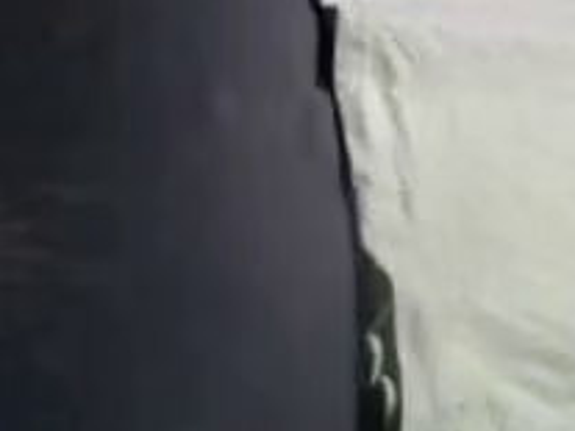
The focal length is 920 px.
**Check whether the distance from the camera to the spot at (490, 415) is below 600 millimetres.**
Yes

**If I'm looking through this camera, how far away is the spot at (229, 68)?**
~396 millimetres

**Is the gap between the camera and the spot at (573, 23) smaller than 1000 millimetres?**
Yes

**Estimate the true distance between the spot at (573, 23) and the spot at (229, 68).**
~222 millimetres

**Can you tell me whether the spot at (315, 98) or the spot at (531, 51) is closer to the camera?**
The spot at (315, 98)

